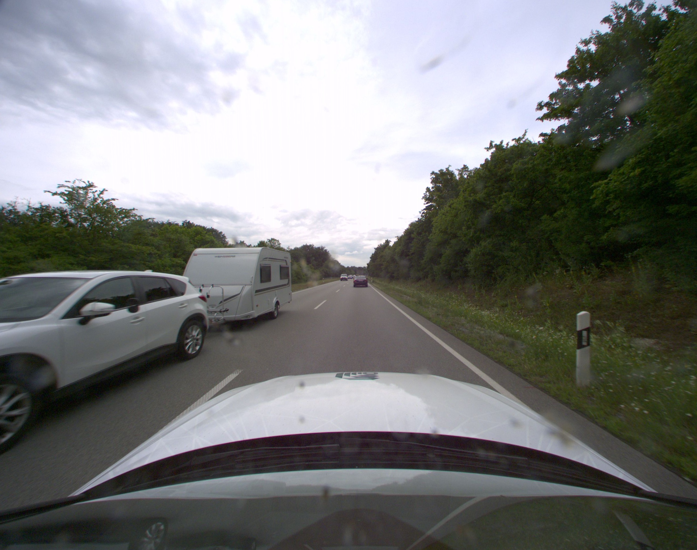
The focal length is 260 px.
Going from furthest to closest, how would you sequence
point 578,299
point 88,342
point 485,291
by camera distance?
point 485,291 > point 578,299 > point 88,342

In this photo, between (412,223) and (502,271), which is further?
(412,223)

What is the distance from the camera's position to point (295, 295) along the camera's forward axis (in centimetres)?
1240

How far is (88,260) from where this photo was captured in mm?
17944

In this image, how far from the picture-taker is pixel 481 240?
50.0ft

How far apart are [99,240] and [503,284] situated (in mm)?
28556

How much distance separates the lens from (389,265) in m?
54.6

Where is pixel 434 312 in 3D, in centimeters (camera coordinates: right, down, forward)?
(292, 139, 941)

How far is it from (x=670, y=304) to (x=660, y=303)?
0.26 m

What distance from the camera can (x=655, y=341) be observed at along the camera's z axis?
5622 millimetres

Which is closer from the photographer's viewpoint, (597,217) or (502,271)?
(597,217)

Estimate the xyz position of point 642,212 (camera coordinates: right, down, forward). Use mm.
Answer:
(8010, -1662, 7234)

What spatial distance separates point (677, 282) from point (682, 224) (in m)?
1.41

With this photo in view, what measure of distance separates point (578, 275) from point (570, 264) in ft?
1.78

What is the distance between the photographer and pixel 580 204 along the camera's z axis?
992 cm

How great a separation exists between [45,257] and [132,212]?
7.16 m

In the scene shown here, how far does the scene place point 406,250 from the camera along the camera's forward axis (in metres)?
35.1

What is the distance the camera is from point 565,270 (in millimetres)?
11393

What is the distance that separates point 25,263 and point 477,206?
2670 cm

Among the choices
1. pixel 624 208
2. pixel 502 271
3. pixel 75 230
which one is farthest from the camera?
pixel 75 230

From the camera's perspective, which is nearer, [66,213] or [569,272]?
[569,272]

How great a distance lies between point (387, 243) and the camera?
260ft

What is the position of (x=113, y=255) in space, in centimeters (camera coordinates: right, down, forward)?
(-1801, -131, 1958)
